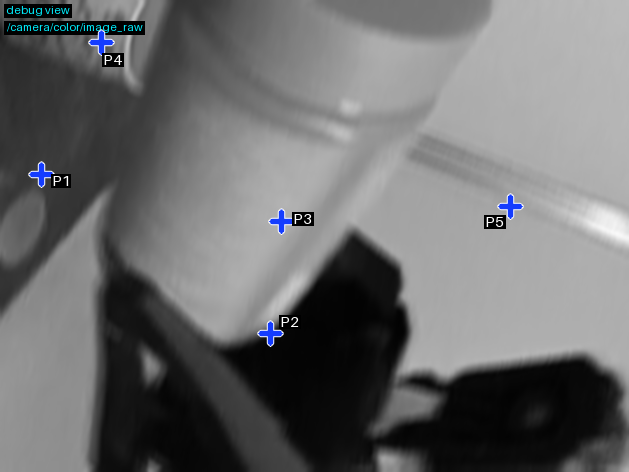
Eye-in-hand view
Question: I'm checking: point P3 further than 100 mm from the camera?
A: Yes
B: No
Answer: A: Yes

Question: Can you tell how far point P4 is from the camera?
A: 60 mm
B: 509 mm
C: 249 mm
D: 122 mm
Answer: B: 509 mm

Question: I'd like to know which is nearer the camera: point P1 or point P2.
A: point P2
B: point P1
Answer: A: point P2

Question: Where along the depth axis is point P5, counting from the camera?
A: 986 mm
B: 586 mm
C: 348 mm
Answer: A: 986 mm

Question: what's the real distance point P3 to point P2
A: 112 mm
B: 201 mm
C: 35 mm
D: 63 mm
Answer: A: 112 mm

